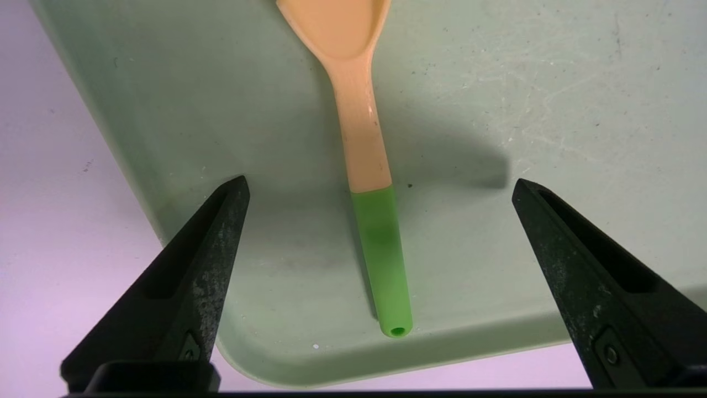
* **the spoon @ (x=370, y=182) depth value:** 110mm.
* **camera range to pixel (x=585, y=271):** 84mm.
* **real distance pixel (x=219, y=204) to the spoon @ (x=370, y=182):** 45mm.
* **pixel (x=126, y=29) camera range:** 96mm.
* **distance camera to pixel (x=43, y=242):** 129mm.
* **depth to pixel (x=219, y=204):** 102mm.
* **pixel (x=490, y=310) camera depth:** 158mm.
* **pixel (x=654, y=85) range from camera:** 115mm.
